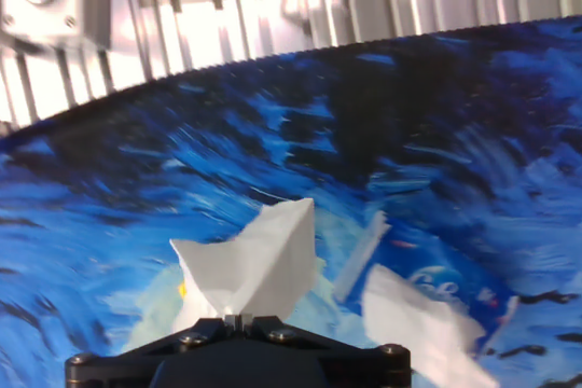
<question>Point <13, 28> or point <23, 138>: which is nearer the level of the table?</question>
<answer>point <23, 138></answer>
